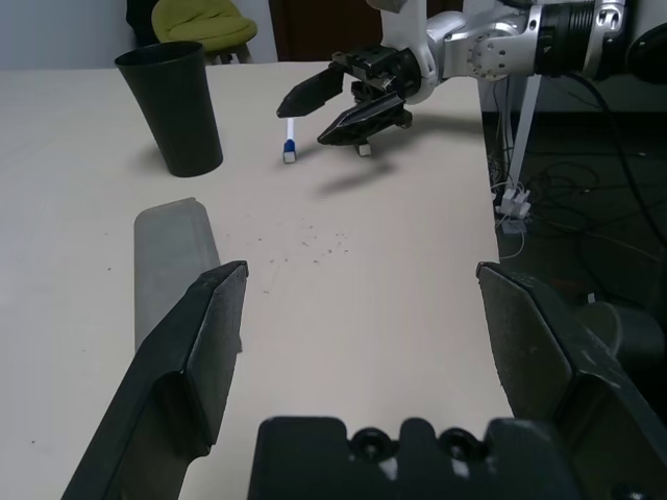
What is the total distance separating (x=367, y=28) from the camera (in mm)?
2022

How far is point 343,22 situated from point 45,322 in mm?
2130

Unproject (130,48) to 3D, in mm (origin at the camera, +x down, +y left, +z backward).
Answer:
(-1084, 1086, -2174)

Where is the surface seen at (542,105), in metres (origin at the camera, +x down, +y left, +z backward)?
(-0.743, -1.068, -2.084)

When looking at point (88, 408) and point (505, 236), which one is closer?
point (88, 408)

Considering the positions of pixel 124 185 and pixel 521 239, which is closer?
pixel 124 185

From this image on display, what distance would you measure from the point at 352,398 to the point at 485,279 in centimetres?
13.1

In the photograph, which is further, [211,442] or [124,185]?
[124,185]

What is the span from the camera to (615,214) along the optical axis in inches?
59.73

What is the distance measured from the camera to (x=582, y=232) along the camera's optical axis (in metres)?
1.455

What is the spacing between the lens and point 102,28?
198.5 cm

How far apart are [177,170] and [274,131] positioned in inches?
5.23

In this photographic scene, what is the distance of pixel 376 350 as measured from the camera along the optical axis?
0.788 feet

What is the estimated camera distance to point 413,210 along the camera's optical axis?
1.130ft

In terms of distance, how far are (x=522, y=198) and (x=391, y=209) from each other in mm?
1371

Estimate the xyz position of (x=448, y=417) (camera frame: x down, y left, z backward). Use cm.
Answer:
(8.3, -5.8, -20.4)

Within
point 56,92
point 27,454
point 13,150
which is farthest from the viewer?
point 56,92

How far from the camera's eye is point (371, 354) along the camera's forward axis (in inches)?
9.37

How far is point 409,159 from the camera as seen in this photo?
0.414 metres

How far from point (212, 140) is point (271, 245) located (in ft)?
0.534

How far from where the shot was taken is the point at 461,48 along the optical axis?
0.360 meters

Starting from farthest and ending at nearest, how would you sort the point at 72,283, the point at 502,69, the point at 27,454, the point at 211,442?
the point at 502,69 → the point at 72,283 → the point at 27,454 → the point at 211,442

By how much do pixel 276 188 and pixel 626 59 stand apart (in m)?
0.308
